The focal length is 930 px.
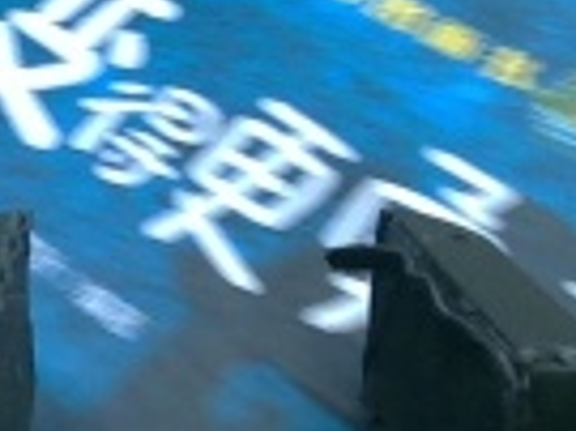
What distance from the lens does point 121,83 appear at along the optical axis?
0.140 m

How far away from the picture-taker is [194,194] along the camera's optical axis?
13.0 cm

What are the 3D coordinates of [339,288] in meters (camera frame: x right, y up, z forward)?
(0.006, -0.010, 0.125)

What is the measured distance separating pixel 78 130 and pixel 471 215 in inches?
2.23

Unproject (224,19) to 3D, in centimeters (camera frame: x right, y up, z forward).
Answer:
(-1.1, 3.1, 14.8)

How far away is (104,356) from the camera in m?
0.116

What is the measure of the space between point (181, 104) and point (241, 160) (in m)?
0.013

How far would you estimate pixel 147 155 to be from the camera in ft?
0.437

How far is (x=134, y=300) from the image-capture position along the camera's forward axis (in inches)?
4.76

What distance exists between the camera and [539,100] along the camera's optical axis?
0.145 meters

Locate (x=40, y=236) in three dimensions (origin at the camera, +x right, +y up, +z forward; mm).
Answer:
(-34, -3, 124)

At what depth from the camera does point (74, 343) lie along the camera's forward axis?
11.7cm

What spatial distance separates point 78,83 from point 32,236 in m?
0.028

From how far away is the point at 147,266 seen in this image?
0.406 feet

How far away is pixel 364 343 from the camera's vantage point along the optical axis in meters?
0.121

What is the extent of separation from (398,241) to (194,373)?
0.035 metres
